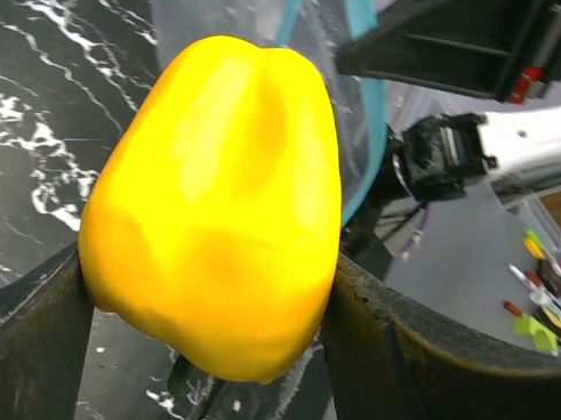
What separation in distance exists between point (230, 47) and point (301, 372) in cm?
41.9

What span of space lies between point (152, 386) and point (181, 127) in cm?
32.6

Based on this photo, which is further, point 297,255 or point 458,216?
point 458,216

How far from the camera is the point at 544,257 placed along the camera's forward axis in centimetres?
90.8

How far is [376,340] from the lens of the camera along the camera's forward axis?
0.09m

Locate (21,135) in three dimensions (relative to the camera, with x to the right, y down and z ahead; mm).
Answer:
(-201, -58, 358)

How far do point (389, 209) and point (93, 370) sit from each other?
0.40 metres

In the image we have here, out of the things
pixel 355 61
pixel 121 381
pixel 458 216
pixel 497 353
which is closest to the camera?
pixel 497 353

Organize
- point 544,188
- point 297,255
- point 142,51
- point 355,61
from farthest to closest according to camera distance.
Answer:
point 544,188 → point 142,51 → point 355,61 → point 297,255

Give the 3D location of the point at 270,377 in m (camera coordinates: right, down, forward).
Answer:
(-0.003, 0.040, 0.121)

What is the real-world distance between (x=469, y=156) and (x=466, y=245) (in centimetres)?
27.8

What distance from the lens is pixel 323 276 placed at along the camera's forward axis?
11.7 cm

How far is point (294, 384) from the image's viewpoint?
488mm

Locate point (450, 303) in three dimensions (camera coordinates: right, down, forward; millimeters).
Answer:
(223, 123, 698)

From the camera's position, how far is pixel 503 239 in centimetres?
84.1

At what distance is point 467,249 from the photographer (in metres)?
0.76

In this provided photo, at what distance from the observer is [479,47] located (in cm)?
25.2

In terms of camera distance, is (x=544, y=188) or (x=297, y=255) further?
(x=544, y=188)

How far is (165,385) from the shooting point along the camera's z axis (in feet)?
1.30

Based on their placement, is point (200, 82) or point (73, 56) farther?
point (73, 56)

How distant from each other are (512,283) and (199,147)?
2.660 feet

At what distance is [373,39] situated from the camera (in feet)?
0.83

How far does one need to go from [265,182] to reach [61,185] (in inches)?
12.15
